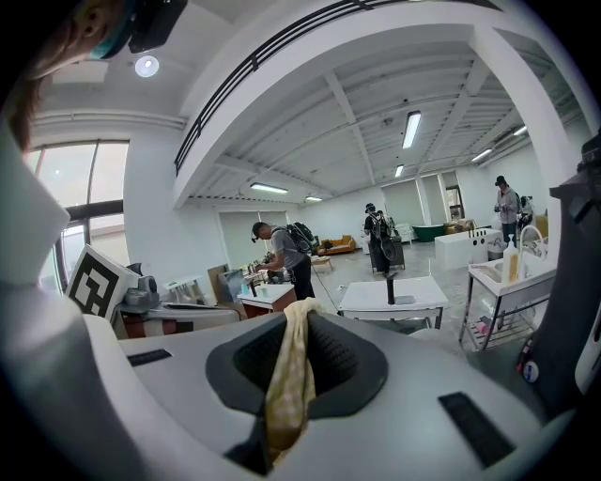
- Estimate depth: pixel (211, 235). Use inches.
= 136
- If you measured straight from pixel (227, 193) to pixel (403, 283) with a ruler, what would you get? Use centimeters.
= 419
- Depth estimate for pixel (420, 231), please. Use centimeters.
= 419
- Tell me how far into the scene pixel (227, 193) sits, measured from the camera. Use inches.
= 140
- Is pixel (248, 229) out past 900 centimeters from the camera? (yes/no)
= no
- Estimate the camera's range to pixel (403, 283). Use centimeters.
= 92
